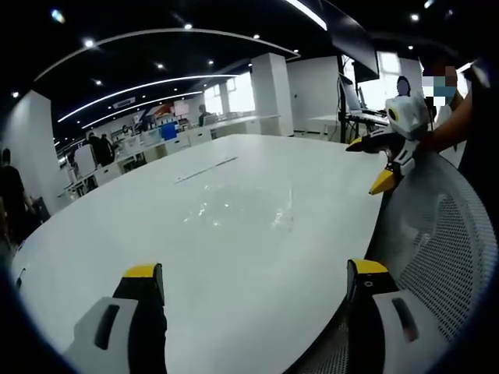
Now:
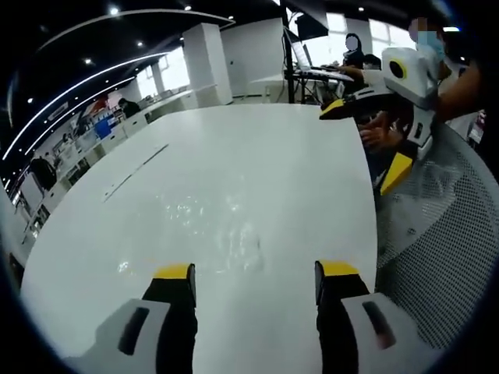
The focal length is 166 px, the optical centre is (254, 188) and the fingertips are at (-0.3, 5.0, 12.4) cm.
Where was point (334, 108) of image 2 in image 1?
[355, 143]
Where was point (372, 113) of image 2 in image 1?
[380, 147]
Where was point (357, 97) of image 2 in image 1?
[371, 136]
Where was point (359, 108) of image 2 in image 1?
[372, 144]
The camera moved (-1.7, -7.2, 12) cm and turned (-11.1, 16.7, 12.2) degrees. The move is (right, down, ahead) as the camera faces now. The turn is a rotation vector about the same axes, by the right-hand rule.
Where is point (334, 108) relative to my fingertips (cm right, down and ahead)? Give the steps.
Match in image 1: (355, 143)
Lens distortion: too large to triangulate
Estimated depth ~ 20.6 cm
Right of the camera ~ 11.8 cm
Down from the camera ~ -11.9 cm
Offset = (right, down, depth) - fingertips = (11.8, -11.9, 20.6) - (-0.3, 5.0, 12.4) = (12.1, -16.9, 8.2) cm
Would the fingertips close on that exact spot? no
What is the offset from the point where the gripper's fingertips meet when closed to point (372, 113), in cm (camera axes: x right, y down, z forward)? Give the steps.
Match in image 1: (380, 147)
Lens distortion: too large to triangulate
Estimated depth ~ 18.4 cm
Right of the camera ~ 17.7 cm
Down from the camera ~ -11.3 cm
Offset = (right, down, depth) - fingertips = (17.7, -11.3, 18.4) - (-0.3, 5.0, 12.4) = (18.0, -16.3, 6.0) cm
Would the fingertips close on that exact spot? no
